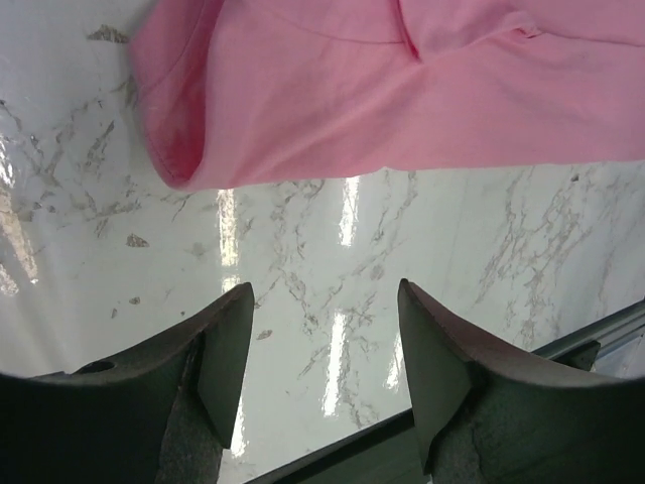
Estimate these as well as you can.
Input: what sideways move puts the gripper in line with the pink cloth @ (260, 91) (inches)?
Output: Should be 1.2 in to the left.
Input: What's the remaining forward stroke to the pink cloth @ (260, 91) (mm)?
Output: Approximately 97 mm.
